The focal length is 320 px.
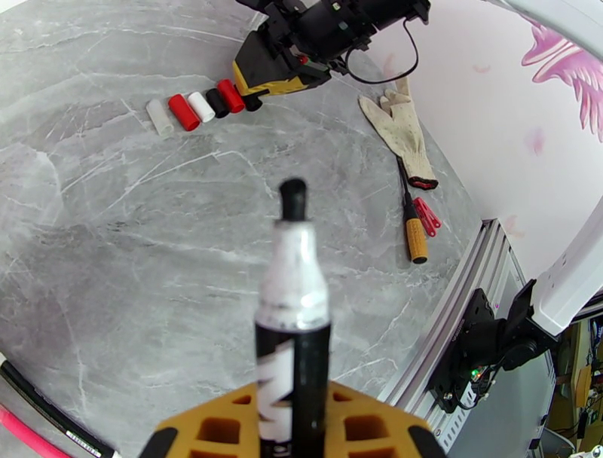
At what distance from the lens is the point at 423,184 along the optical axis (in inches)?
16.68

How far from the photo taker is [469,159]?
53.0cm

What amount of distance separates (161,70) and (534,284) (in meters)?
0.49

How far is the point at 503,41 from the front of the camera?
368 millimetres

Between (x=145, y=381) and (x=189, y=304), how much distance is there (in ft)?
0.24

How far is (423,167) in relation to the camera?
1.417 feet

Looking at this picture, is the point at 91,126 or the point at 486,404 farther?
the point at 486,404

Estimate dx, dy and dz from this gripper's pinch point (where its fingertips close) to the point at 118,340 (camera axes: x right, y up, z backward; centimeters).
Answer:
(-13.2, -2.7, -10.6)

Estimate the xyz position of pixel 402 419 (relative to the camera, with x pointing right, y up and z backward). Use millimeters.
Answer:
(26, -44, -64)

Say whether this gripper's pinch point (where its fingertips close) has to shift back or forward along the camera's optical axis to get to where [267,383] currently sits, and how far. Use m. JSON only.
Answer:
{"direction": "back", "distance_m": 0.036}

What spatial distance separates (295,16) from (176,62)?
5.74 inches

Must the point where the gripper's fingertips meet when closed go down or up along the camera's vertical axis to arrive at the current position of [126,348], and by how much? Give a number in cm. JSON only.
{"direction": "down", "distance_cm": 3.3}

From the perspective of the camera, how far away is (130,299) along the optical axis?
21.1 cm

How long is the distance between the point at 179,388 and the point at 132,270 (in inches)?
3.79

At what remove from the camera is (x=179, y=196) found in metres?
0.26

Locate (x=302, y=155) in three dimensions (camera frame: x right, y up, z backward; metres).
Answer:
(0.008, 0.090, -0.337)

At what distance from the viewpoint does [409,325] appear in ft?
1.11

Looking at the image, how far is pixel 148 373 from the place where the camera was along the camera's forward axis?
20.0cm

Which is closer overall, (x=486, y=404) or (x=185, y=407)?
(x=185, y=407)

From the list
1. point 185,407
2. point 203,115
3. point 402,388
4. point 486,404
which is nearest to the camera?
point 185,407

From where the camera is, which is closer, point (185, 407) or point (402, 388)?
point (185, 407)

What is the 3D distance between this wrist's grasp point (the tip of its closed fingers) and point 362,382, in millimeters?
226

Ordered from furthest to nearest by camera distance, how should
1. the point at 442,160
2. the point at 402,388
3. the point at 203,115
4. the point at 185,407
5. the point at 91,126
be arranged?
the point at 442,160, the point at 402,388, the point at 203,115, the point at 91,126, the point at 185,407

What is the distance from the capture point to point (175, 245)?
0.24 meters

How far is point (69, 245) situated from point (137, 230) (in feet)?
0.20

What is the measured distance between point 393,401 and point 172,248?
0.27 m

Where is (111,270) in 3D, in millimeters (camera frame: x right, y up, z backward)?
(-139, -24, -210)
